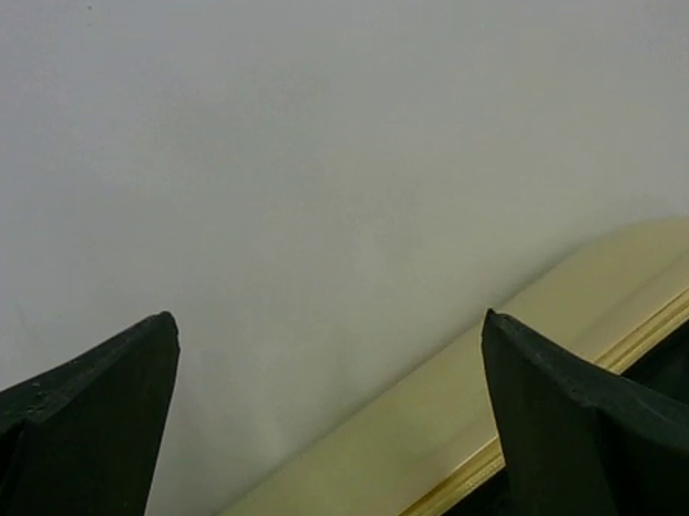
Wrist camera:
- What's the difference between how far the spot at pixel (585,130) is and how far the spot at pixel (52,89) is from the camera? In inches, please. Answer in a sentence.
- The front-to-back separation from the spot at pixel (52,89) back to the spot at pixel (585,130) is 4.2in.
- How far is the spot at pixel (92,164) from me, looking through this camera? In inches, please. Answer in a sentence.
- The z-distance from the camera to the spot at pixel (92,164) is 7.2in.
- What is the direct line distance between the spot at pixel (354,120) and the spot at pixel (0,359)? In inches, please. Answer in a sentence.
- A straight line from the spot at pixel (354,120) to the spot at pixel (0,359) would be 5.6in long.
- Out of the spot at pixel (0,359) and the spot at pixel (354,120), which one is the farther away? Answer in a sentence.
- Looking at the spot at pixel (0,359) and the spot at pixel (354,120), the one further back is the spot at pixel (354,120).
- I need to know which is nearer the camera, the spot at pixel (14,449) or the spot at pixel (449,77). Answer in a sentence.
- Looking at the spot at pixel (14,449) and the spot at pixel (449,77), the camera sits closer to the spot at pixel (14,449).
- Measure how far the spot at pixel (52,89) and the spot at pixel (92,164) are from each other. In inches, please. Answer in a sentence.
- A string stretched from the spot at pixel (52,89) to the spot at pixel (92,164) would measure 0.9in.
